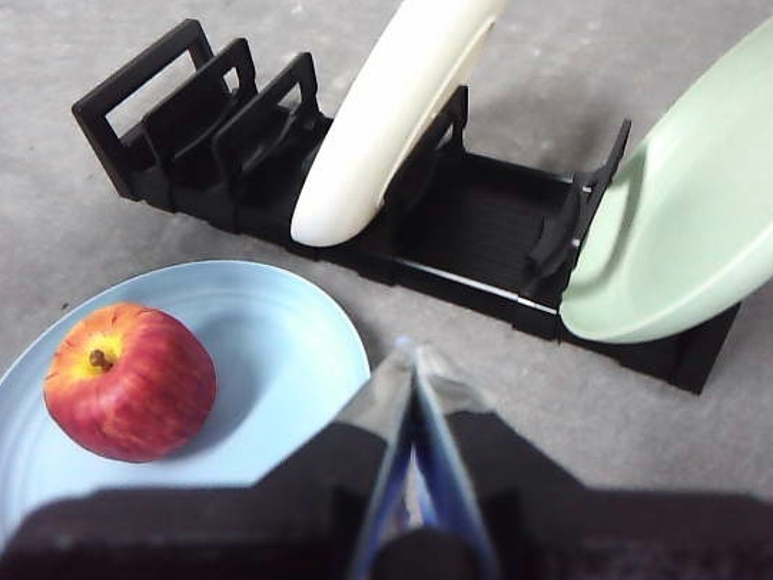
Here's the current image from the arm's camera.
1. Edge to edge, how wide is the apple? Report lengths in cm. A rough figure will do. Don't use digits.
eight centimetres
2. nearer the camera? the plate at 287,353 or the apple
the apple
